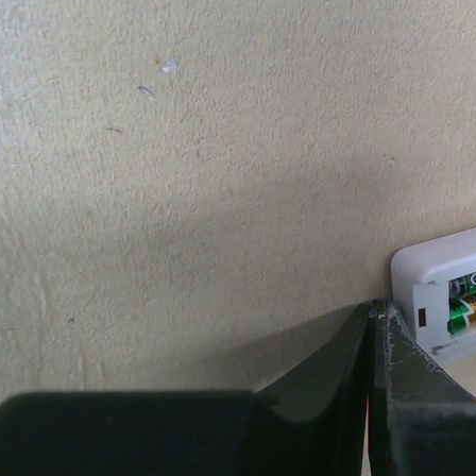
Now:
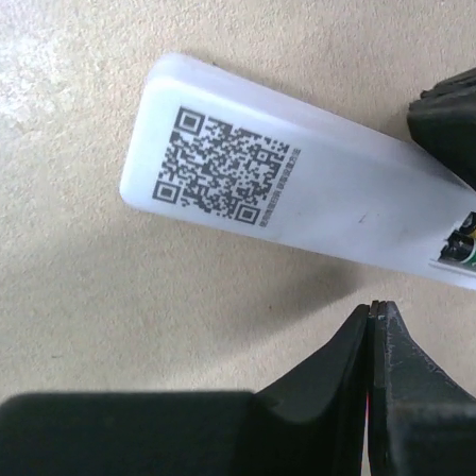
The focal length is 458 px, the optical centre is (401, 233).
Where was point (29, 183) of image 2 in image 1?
[219, 240]
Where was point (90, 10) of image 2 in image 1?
[317, 102]
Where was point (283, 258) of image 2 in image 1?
hidden
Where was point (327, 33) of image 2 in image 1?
out of view
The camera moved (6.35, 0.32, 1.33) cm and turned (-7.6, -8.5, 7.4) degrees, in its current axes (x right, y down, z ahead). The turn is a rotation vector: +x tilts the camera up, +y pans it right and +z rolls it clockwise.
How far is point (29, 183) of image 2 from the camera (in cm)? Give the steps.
In image 1: (219, 240)
Lens distortion: too large to triangulate
Estimated depth ≈ 11.4 cm
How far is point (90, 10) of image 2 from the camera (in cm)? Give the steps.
In image 1: (317, 102)
Lens distortion: small
Corrected for the turn = (317, 102) rotated by (7.6, 8.5, -7.4) degrees = (363, 45)
Disparity in x = 363 − 90 = 273 px
Pixels from centre = 363 − 401 = -38 px
Depth = (focal length × move right − pixels from centre × move ahead) ÷ disparity = (458 × 6.35 − (-38) × 1.33) ÷ 273 = (2908.3 − (-50.54)) ÷ 273 = 2958.84 ÷ 273 = 10.8 cm
